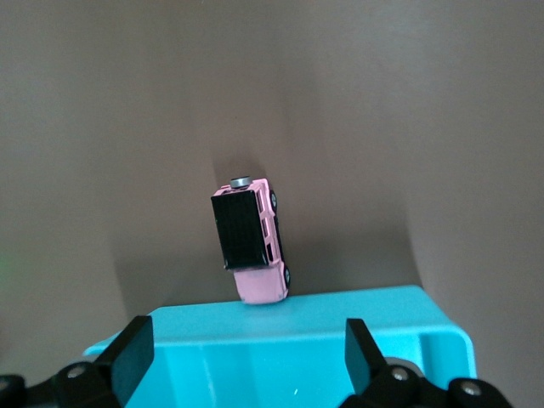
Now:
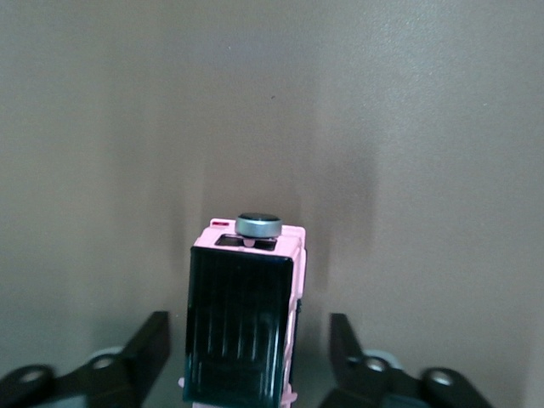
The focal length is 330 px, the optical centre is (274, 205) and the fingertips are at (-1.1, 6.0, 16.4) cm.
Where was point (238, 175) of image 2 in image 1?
[229, 162]
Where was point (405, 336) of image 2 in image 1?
[336, 222]
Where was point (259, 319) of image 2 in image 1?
[247, 221]
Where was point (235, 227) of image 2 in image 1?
[230, 186]
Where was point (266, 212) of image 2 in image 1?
[244, 175]
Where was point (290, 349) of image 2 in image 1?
[272, 237]
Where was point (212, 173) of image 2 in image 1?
[216, 165]
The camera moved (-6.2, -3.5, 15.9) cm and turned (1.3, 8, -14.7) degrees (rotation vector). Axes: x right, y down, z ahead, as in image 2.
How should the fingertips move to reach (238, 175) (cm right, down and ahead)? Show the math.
Same point in image 1: (229, 162)
Lens distortion: small
Without the rotation = (229, 162) rotated by (-1.3, -8, 14.7) degrees = (193, 152)
Parallax in x = 193 - 238 = -45 px
Pixels from centre = 193 - 274 = -81 px
Depth = (focal length * move right - pixels from centre * move ahead) / parallax = (330 * (-6.2) - (-81) * 15.9) / (-45) = (-2046 - (-1287.9)) / (-45) = -758.1 / (-45) = 16.8 cm
Right of the camera = (x - centre x) * depth / focal length = (238 - 274) * 16.8 / 330 = -1.8 cm
Down from the camera = (y - centre y) * depth / focal length = (175 - 205) * 16.8 / 330 = -1.5 cm
Offset = (right, down, depth) - fingertips = (-1.8, -1.5, 16.8) - (-1.1, 6.0, 16.4) = (-0.7, -7.5, 0.4) cm
Would the fingertips close on that exact spot? no
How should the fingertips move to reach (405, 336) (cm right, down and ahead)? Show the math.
Same point in image 1: (336, 222)
Lens distortion: small
Without the rotation = (336, 222) rotated by (-1.3, -8, 14.7) degrees = (283, 238)
Parallax in x = 283 - 405 = -122 px
Pixels from centre = 283 - 274 = 9 px
Depth = (focal length * move right - pixels from centre * move ahead) / parallax = (330 * (-6.2) - 9 * 15.9) / (-122) = (-2046 - 143.1) / (-122) = -2189.1 / (-122) = 17.9 cm
Right of the camera ≈ 7.3 cm
Down from the camera ≈ 7.2 cm
Offset = (right, down, depth) - fingertips = (7.3, 7.2, 17.9) - (-1.1, 6.0, 16.4) = (8.4, 1.2, 1.5) cm
Would the fingertips close on that exact spot? no
